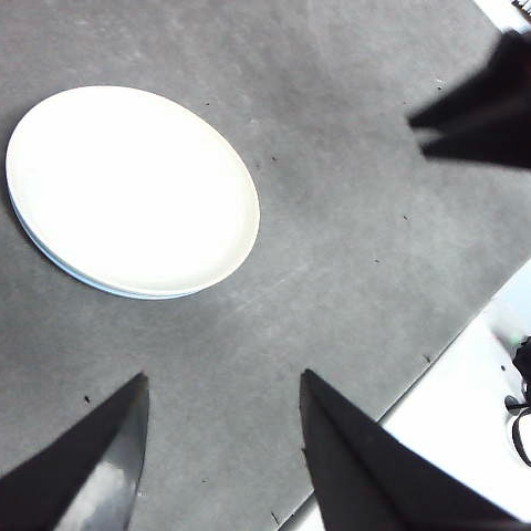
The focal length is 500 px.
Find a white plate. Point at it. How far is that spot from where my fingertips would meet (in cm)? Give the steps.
Where the fingertips would meet: at (230, 386), depth: about 12.3 cm
White plate: at (133, 194), depth: about 42.5 cm
Ahead = object depth - fingertip depth = 42.5 - 12.3 = 30.2 cm
Right of the fingertips: about -8.0 cm
Down from the fingertips: about -9.1 cm
Straight-line distance = sqrt(ahead^2 + right^2 + down^2) = sqrt(30.2^2 + (-8.0)^2 + (-9.1)^2) = 32.5 cm
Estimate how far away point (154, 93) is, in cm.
49.2
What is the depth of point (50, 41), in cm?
46.7
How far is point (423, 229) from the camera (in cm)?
56.8
